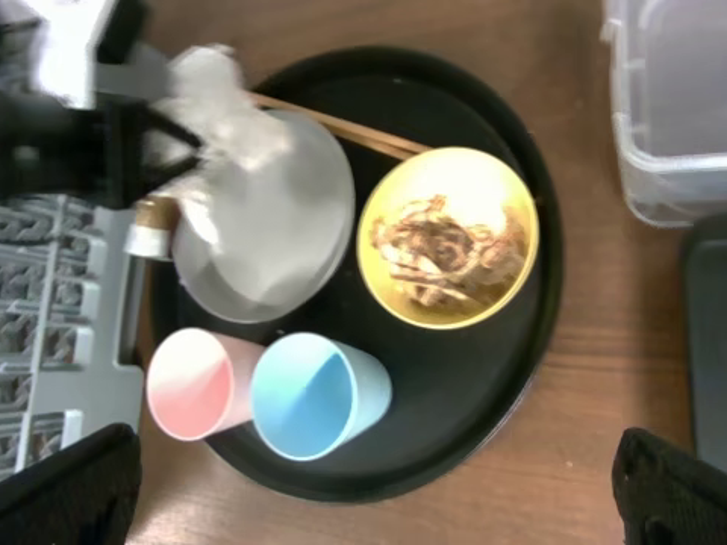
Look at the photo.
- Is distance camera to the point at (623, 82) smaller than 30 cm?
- Yes
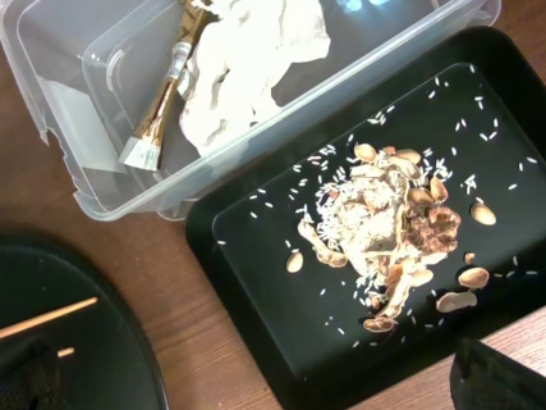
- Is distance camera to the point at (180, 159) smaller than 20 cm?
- No
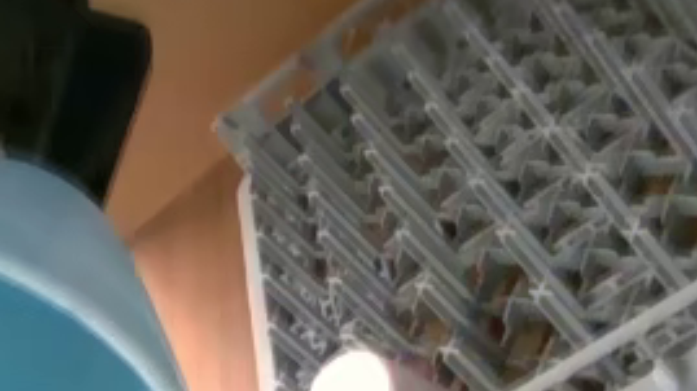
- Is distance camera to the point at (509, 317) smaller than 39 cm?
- No
